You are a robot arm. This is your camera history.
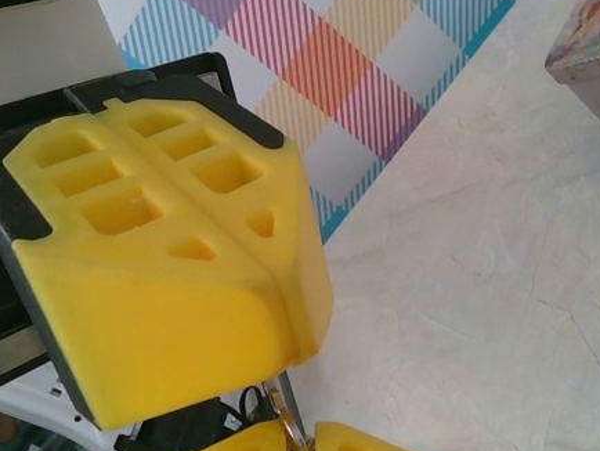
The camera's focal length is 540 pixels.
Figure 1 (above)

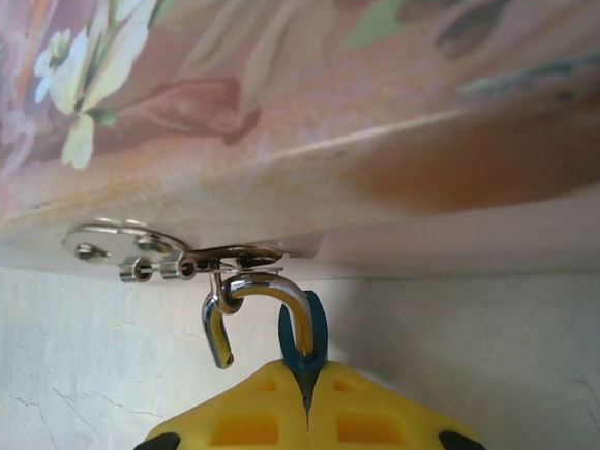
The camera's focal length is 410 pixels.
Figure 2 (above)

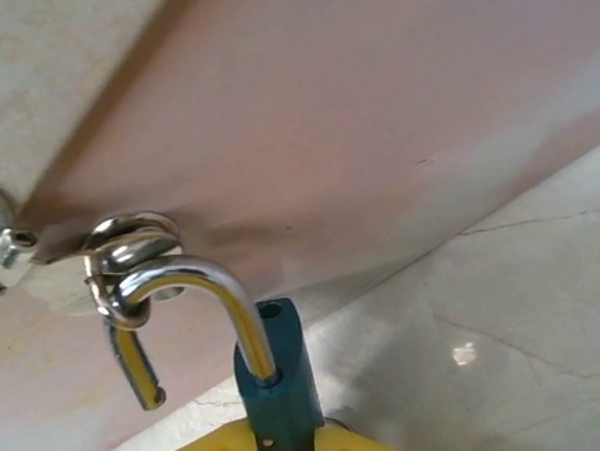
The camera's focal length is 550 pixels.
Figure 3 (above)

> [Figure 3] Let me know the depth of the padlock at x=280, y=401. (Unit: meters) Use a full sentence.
The distance from the camera to the padlock at x=280, y=401 is 0.077 meters.
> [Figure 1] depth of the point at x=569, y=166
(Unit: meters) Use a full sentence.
From the lens, the point at x=569, y=166 is about 0.422 meters away.
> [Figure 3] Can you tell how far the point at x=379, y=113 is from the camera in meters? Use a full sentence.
Measured from the camera, the point at x=379, y=113 is 0.071 meters away.
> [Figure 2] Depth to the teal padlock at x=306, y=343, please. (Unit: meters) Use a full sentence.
The camera's distance to the teal padlock at x=306, y=343 comes out to 0.090 meters.
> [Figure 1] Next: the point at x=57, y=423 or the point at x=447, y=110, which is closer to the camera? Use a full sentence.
Comparing how far the point at x=57, y=423 and the point at x=447, y=110 are from the camera, the nearer is the point at x=57, y=423.
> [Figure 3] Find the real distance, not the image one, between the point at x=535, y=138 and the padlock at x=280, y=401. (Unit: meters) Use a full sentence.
A straight line from the point at x=535, y=138 to the padlock at x=280, y=401 would be 0.055 meters long.
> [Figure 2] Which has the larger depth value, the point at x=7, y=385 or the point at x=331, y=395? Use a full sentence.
Between the point at x=7, y=385 and the point at x=331, y=395, the greater distance from the camera belongs to the point at x=7, y=385.
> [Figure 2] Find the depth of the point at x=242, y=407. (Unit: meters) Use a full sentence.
Looking through the camera, the point at x=242, y=407 is about 0.071 meters away.
